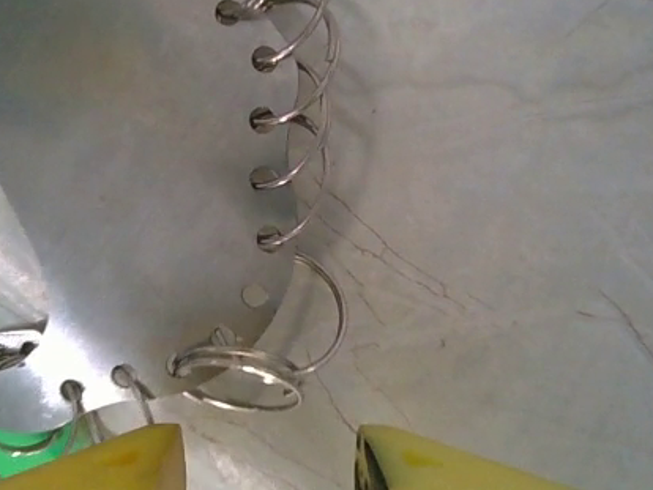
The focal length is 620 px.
fingertip distance (the metal plate at (85, 65)) (centimeters) = 7.3
